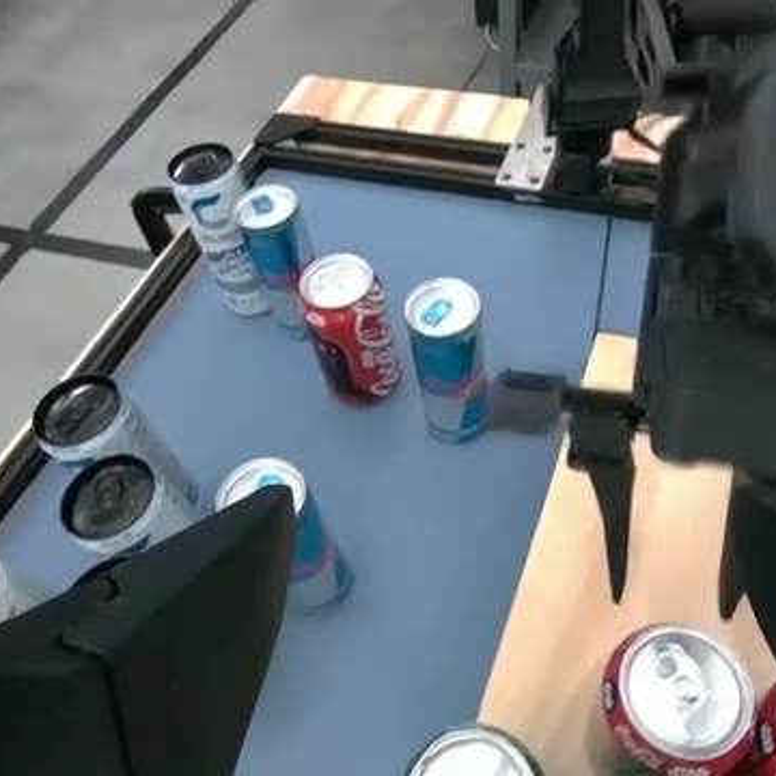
If a depth cutoff kept only the closer of the red can seen at x=339, y=287 and the Coke can seen at x=680, y=686, would the red can seen at x=339, y=287 be kept?
Options: no | yes

no

After rotating the frame by 180°, which direction from the blue-topped can seen at x=445, y=300, right or left, would you look to find the Coke can seen at x=680, y=686?
Options: left | right

left

If this photo were rotated 90 degrees counterclockwise, would the red can seen at x=339, y=287 be above or below the Coke can seen at x=680, y=686?
Options: above | below

below

